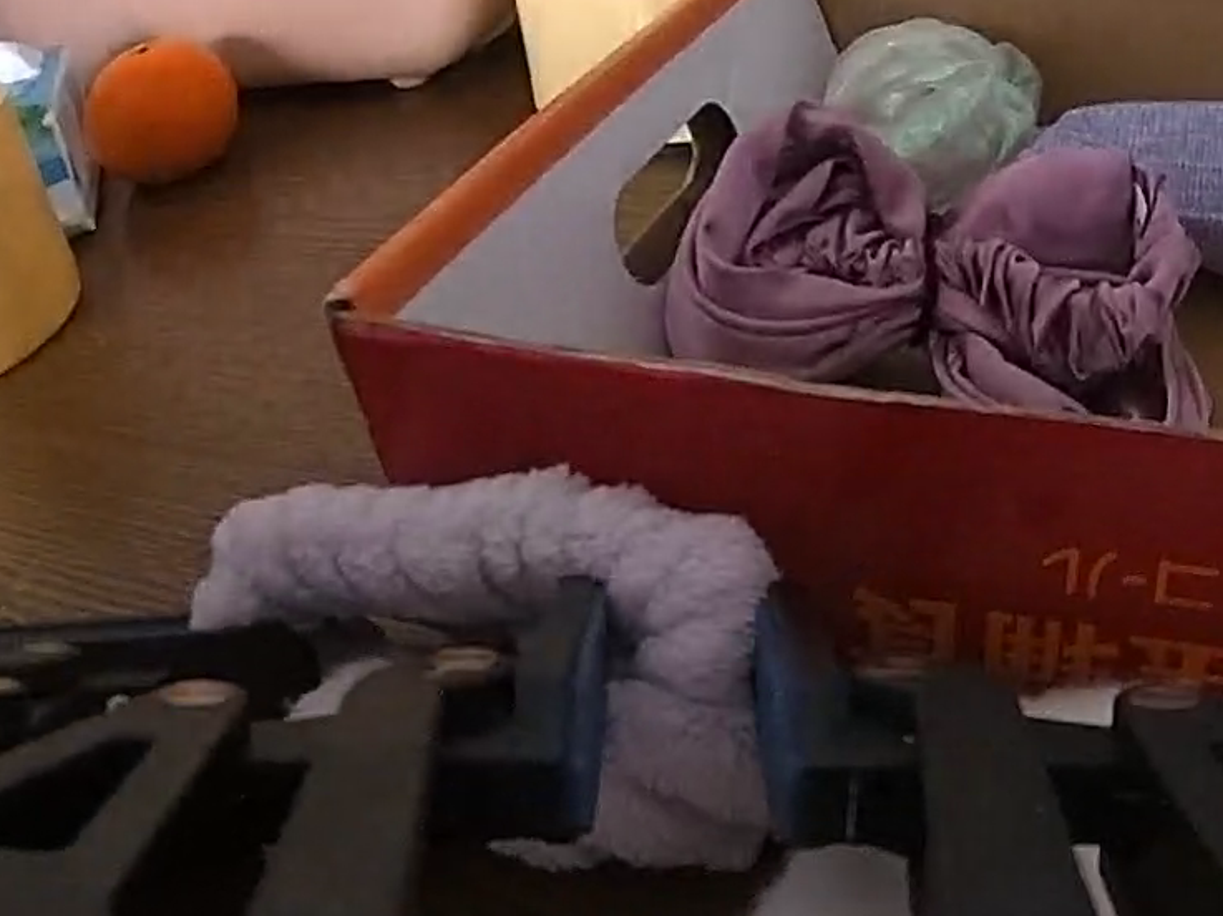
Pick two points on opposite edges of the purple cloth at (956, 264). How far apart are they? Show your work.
Physical size ≈ 9.8 cm
Edges: (691, 221), (1179, 301)
Size in the image = sqrt((1179 - 691)^2 + (301 - 221)^2) = 495 px
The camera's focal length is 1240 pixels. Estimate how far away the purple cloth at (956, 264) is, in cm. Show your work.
Distance = focal length * physical size / size in the image = 1240 * 9.8 / 495 = 24.5 cm
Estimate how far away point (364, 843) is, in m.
0.07
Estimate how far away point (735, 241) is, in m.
0.25
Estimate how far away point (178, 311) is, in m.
0.37
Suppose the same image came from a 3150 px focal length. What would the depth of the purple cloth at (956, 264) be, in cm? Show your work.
Distance = focal length * physical size / size in the image = 3150 * 9.8 / 495 = 62.4 cm
